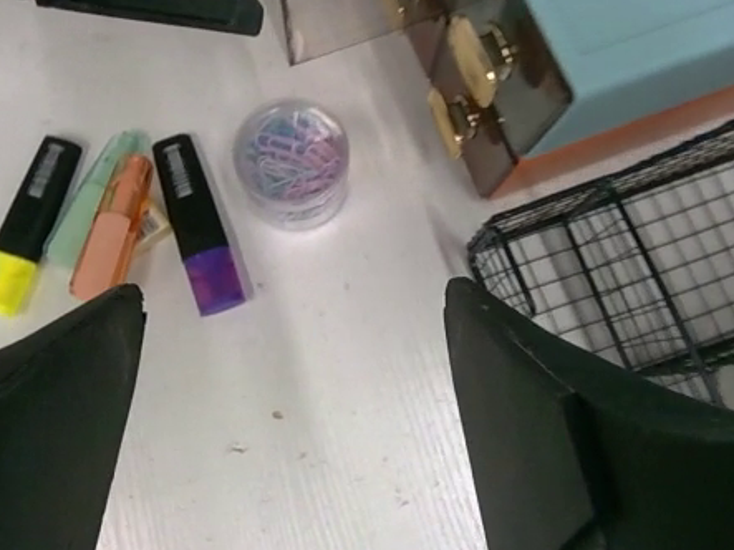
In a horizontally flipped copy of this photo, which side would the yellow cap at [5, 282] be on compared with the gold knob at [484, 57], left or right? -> right
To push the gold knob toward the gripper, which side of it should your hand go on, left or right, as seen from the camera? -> right
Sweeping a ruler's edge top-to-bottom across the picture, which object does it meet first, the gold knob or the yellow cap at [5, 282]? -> the gold knob
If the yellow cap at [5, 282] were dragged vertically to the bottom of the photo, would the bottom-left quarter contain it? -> yes
